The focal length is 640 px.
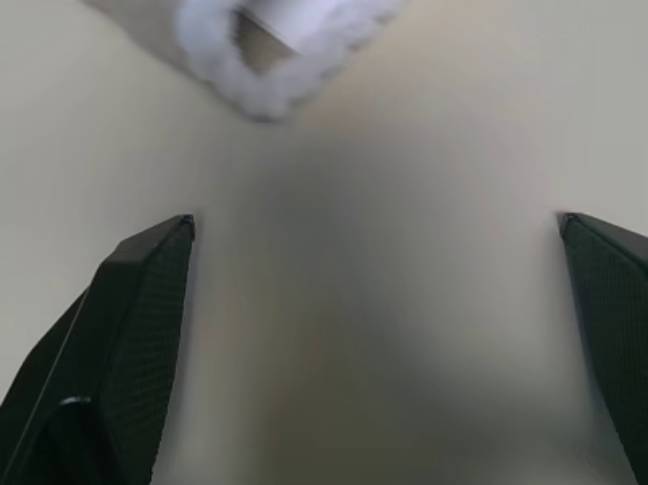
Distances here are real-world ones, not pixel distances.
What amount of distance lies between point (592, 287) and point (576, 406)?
0.026 metres

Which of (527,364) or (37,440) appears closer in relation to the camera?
(37,440)

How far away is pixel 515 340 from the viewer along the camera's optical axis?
0.423 ft

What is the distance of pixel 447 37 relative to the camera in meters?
0.150

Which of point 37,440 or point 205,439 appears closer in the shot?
point 37,440

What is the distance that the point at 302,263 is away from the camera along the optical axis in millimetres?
138

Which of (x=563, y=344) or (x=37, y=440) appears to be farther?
(x=563, y=344)

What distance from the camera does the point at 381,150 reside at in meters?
0.144

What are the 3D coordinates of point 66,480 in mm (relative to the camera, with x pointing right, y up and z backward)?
(-32, -30, -81)

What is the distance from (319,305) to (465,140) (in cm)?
4.9

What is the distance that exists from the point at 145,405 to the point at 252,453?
0.038 meters

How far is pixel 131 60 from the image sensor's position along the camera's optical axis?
160 mm

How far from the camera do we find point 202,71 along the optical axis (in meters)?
0.125

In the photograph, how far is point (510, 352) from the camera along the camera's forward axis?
0.128 meters

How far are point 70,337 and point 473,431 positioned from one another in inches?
3.05

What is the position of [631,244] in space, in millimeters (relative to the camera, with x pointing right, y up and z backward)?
(51, 0, -106)

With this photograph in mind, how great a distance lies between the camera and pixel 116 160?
151mm

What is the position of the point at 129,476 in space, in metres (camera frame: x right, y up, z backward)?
(-0.027, -0.032, -0.090)

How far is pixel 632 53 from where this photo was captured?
14.2cm

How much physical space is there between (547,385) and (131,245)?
8.3 cm

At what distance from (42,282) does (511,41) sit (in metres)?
0.123
